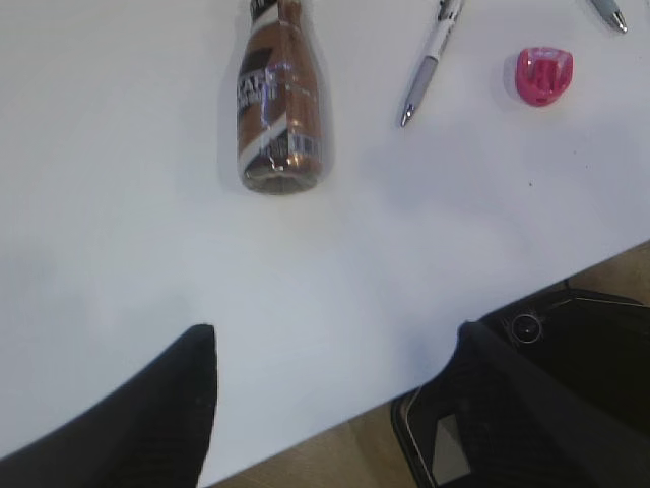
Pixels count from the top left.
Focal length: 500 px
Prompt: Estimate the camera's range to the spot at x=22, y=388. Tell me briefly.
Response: Close to 37.1 centimeters.

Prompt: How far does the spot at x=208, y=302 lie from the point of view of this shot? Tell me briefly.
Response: It's roughly 37.0 centimeters from the lens.

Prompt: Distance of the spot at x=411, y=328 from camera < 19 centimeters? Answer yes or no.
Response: No

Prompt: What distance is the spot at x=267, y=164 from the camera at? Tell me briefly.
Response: I'd estimate 32.5 centimeters.

